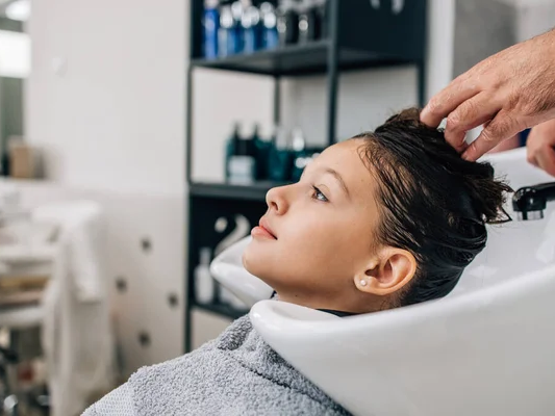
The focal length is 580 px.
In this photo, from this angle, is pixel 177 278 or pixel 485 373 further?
pixel 177 278

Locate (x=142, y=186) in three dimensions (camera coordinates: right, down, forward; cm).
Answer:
(-69, -11, 298)

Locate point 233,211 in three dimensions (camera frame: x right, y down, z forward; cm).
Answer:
(-17, 1, 227)

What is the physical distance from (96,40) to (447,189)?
2994mm

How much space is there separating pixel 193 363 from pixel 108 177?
269 cm

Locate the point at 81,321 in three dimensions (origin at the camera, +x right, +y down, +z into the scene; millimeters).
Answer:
(-793, 462, 2377)

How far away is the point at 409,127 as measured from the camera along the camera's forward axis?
30.5 inches

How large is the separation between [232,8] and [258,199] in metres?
0.72

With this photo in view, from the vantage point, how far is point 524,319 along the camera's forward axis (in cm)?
46

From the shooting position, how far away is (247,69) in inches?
84.0

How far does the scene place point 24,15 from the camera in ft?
15.5

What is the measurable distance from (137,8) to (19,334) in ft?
5.35

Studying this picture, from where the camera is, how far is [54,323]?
90.4 inches

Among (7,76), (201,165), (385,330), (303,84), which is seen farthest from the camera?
(7,76)

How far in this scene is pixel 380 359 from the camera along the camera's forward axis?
0.47 metres

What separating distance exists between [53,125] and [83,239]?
1806 millimetres

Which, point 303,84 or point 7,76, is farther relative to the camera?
point 7,76

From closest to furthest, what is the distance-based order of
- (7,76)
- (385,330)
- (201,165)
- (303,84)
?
(385,330)
(303,84)
(201,165)
(7,76)

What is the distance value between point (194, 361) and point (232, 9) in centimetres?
163

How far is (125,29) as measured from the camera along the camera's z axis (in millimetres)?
3011

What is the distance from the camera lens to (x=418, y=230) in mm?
685

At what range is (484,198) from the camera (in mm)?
710

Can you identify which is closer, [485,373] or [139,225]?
[485,373]
